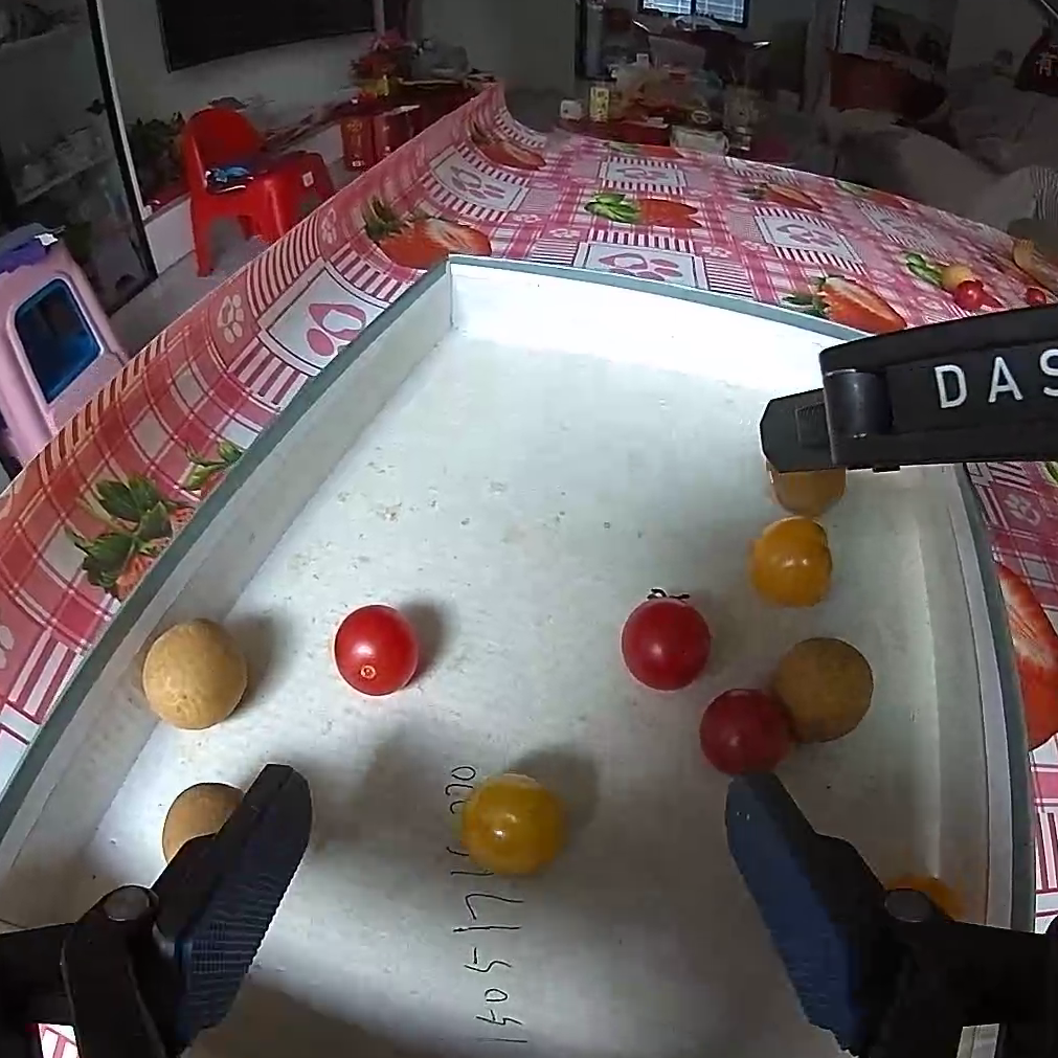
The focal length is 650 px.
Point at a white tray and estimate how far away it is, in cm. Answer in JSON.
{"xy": [531, 449], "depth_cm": 21.5}
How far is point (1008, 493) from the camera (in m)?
0.217
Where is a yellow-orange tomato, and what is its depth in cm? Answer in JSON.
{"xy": [792, 553], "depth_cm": 15.6}
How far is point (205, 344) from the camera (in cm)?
20.2
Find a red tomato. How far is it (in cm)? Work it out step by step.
Location: (374, 637)
Opposite edges: (376, 605), (376, 695)
Size in pixels = 695 - 605 = 90 px
Actual size ~ 2.1 cm
Distance = focal length * actual size / size in pixels = 650 * 2.1 / 90 = 15.2 cm
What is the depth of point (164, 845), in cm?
11.8
